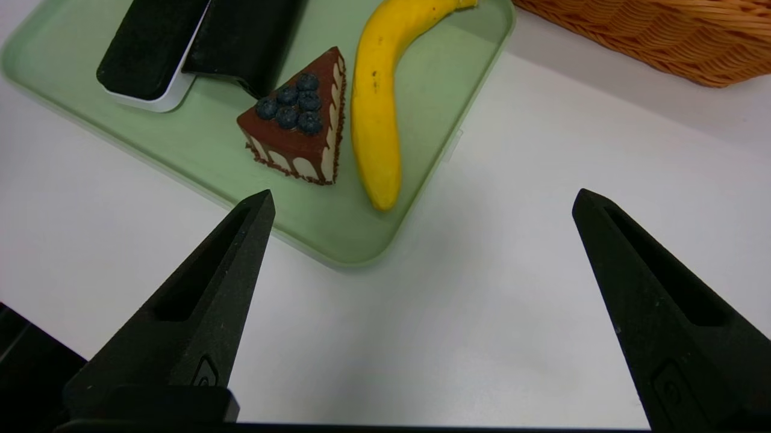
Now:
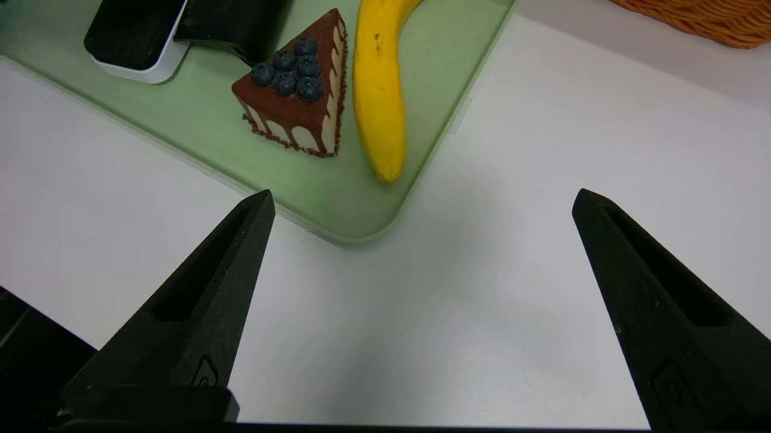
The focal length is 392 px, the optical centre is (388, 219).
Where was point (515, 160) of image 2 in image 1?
[504, 189]
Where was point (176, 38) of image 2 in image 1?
[183, 70]
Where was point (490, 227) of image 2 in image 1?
[479, 253]
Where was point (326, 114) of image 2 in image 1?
[326, 146]
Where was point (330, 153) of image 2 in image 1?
[328, 181]
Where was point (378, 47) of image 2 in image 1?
[375, 83]
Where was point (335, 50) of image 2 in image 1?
[334, 85]
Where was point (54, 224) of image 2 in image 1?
[61, 246]
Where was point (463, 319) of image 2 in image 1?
[454, 342]
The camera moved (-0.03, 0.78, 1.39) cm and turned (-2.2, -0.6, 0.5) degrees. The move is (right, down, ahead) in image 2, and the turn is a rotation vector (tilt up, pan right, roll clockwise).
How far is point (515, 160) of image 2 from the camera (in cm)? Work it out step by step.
In image 1: (504, 189)
Lens distortion: small
Without the rotation = (504, 189) rotated by (2.2, 0.6, -0.5) degrees = (509, 173)
Parallax in y = 173 - 160 = 13 px
Pixels from centre = 173 - 219 = -46 px
Depth = (focal length * move down - pixels from centre * move ahead) / parallax = (392 * 0.78 - (-46) * 1.39) / 13 = (305.76 - (-63.94)) / 13 = 369.7 / 13 = 28.4 cm
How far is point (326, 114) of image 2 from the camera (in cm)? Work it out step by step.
In image 1: (326, 146)
Lens distortion: small
Without the rotation = (326, 146) rotated by (2.2, 0.6, -0.5) degrees = (329, 131)
Parallax in y = 131 - 114 = 17 px
Pixels from centre = 131 - 219 = -88 px
Depth = (focal length * move down - pixels from centre * move ahead) / parallax = (392 * 0.78 - (-88) * 1.39) / 17 = (305.76 - (-122.32)) / 17 = 428.08 / 17 = 25.2 cm
